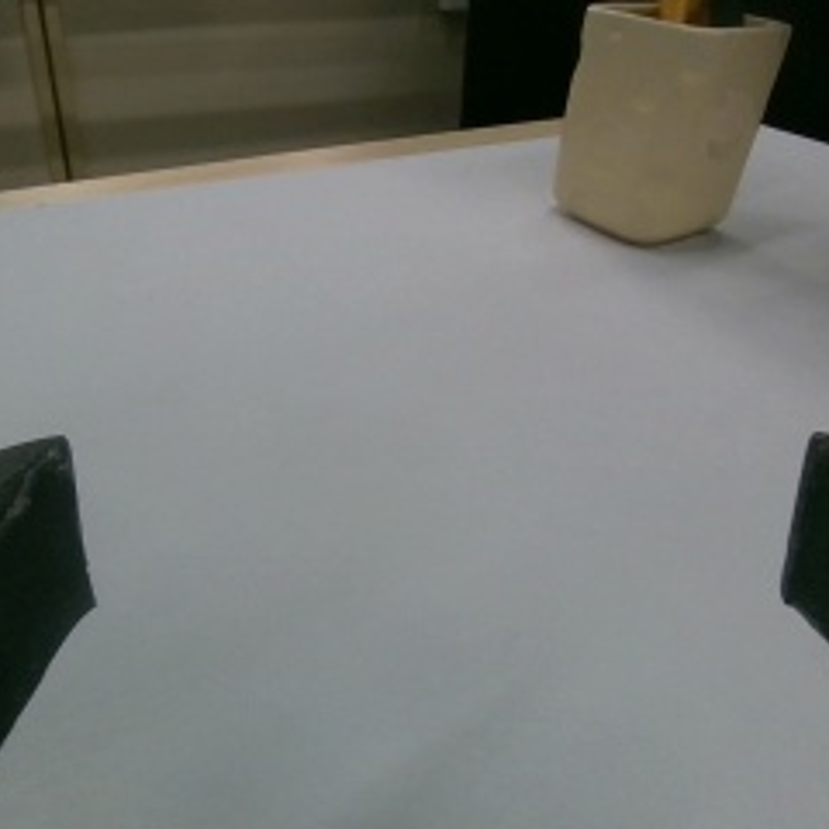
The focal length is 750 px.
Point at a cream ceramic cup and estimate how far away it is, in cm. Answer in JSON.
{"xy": [671, 77], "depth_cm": 35.7}
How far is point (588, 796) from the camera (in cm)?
16.0
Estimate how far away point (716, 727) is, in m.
0.17
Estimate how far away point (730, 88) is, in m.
0.36
